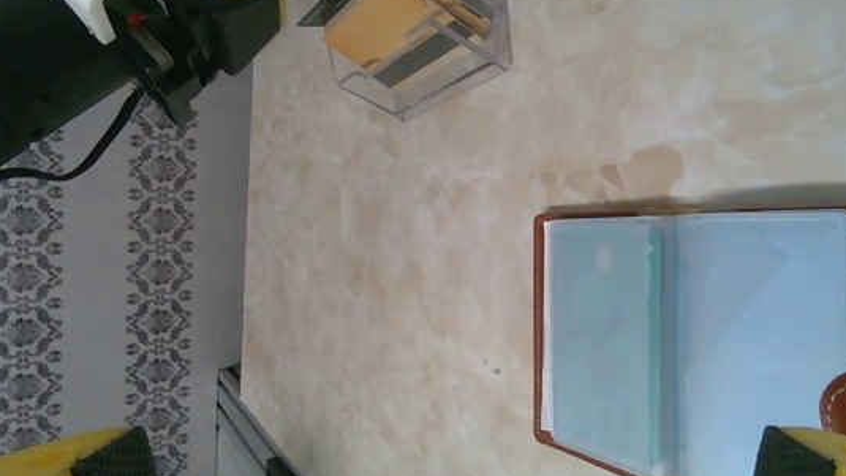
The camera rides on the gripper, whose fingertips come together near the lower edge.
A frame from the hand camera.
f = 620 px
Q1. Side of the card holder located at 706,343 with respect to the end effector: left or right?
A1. right

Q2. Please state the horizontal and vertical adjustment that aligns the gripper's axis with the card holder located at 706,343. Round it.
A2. right: 8 centimeters; down: 5 centimeters

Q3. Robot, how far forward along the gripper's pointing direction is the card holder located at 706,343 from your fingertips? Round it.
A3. 10 centimeters

